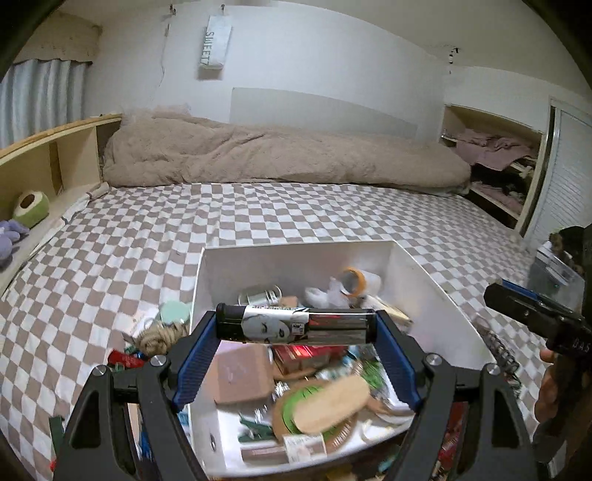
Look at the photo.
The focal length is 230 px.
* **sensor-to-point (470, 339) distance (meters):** 0.203
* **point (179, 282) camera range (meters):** 0.386
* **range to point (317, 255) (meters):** 0.336
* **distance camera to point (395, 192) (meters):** 0.972
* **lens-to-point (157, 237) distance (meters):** 0.483
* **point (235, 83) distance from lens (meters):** 0.865
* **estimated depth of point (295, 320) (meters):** 0.106
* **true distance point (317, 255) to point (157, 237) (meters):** 0.398
